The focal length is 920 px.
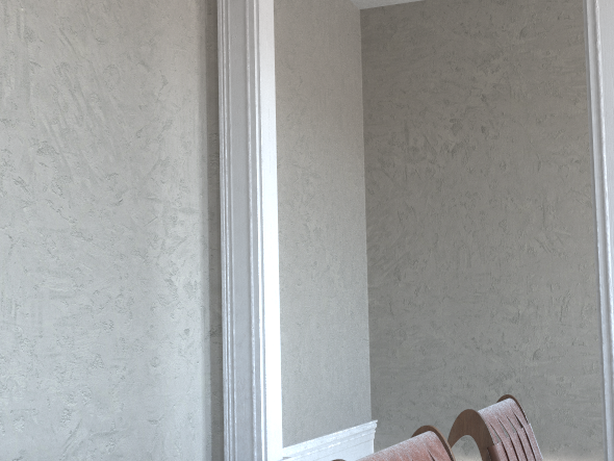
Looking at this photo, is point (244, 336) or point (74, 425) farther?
point (244, 336)

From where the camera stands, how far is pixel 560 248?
6.14m

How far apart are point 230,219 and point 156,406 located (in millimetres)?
975

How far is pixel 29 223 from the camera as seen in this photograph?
330 centimetres

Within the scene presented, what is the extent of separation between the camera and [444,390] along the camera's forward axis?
6.35m

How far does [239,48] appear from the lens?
14.8 feet

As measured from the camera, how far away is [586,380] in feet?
19.6

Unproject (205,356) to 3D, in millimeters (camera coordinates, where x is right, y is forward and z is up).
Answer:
(-479, 4391, -598)

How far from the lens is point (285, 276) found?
17.4 feet

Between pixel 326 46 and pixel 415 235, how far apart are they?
1461 mm

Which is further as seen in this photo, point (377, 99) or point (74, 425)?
point (377, 99)

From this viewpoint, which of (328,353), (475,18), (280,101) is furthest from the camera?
(475,18)

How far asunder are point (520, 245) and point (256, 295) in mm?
2552

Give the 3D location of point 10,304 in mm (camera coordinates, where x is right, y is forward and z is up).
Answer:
(-998, 3186, -252)

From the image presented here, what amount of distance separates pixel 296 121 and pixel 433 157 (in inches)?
53.3

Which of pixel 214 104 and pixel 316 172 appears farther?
pixel 316 172

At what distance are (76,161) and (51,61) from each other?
38 centimetres

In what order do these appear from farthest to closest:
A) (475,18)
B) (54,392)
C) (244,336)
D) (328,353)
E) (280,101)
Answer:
(475,18)
(328,353)
(280,101)
(244,336)
(54,392)

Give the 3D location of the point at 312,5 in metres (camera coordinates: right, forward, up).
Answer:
(0.04, 6.00, 1.44)

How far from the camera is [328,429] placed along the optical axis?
18.9 feet

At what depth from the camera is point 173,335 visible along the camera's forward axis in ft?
13.6

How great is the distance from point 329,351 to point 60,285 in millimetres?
2709

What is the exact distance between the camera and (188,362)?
4.24m
